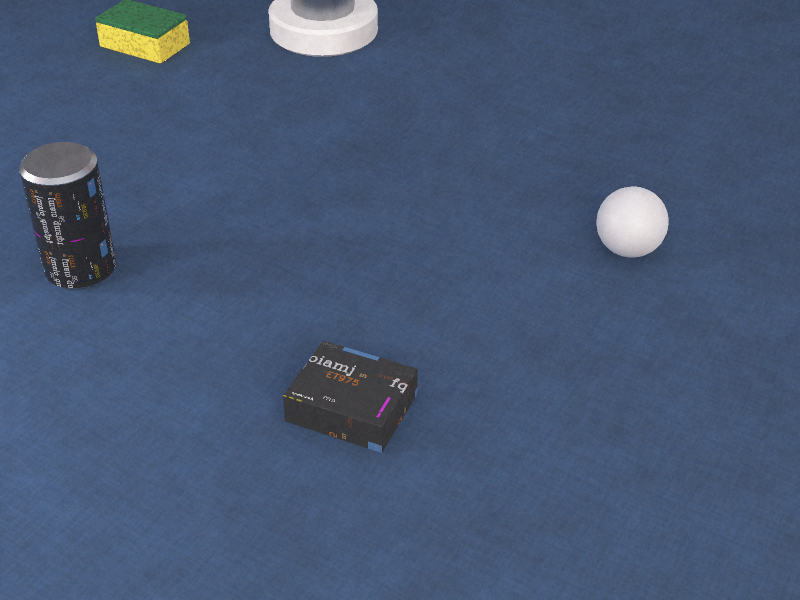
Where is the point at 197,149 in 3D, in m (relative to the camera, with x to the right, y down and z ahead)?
(-0.218, -0.162, 1.240)

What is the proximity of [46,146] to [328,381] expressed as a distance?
13.28 inches

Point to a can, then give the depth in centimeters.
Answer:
[68,214], 100.0 centimeters

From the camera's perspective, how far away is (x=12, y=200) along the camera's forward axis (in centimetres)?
116.5

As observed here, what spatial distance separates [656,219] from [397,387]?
1.020ft

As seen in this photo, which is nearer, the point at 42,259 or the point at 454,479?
the point at 454,479

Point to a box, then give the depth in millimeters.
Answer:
(351, 396), 910 millimeters

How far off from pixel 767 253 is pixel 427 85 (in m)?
0.45

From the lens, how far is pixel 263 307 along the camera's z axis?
104.0cm

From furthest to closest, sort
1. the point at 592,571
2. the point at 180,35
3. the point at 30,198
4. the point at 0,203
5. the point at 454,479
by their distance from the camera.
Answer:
1. the point at 180,35
2. the point at 0,203
3. the point at 30,198
4. the point at 454,479
5. the point at 592,571

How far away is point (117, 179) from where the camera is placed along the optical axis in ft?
3.92

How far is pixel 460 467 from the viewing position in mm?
894

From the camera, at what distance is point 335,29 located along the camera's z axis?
138.2cm

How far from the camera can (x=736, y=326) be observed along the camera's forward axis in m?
1.02

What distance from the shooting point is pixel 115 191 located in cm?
117.8

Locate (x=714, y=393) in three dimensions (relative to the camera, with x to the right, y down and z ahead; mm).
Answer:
(261, 78, 959)

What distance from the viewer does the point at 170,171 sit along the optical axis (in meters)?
1.21

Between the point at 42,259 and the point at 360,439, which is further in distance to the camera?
the point at 42,259

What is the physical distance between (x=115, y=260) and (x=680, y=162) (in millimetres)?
594
